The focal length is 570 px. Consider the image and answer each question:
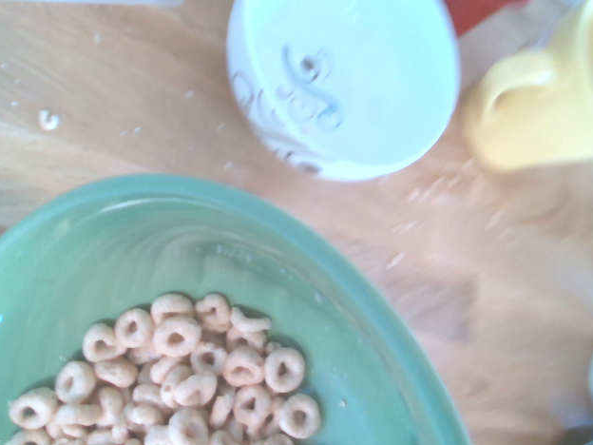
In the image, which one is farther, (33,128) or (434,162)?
(434,162)

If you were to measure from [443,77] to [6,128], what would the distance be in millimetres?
238

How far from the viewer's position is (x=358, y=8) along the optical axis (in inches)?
14.05

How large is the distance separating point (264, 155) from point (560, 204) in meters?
0.258

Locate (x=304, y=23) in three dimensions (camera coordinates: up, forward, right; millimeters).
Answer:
(122, 353, 5)

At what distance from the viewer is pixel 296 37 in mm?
353

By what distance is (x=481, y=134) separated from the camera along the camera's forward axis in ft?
1.325

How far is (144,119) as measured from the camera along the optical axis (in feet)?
1.015

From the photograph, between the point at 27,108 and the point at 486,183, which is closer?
the point at 27,108

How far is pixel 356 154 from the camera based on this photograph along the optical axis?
33.9 cm

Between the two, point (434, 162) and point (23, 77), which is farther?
point (434, 162)

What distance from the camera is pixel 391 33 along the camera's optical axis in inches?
14.05

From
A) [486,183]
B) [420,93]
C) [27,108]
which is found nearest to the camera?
[27,108]

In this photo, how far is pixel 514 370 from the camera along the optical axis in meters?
0.419

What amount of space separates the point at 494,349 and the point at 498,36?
23.7 cm

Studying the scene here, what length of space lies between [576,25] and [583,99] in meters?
0.043

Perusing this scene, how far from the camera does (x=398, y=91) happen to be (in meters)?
0.358

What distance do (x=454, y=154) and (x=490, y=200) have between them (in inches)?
1.80

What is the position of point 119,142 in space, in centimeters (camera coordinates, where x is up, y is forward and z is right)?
(4.2, 30.2, -9.2)

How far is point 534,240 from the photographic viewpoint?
442 mm

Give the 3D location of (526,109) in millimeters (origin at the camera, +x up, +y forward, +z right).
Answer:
(71, 365, 145)

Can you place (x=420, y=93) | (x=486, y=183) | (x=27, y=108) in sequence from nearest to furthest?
(x=27, y=108) < (x=420, y=93) < (x=486, y=183)
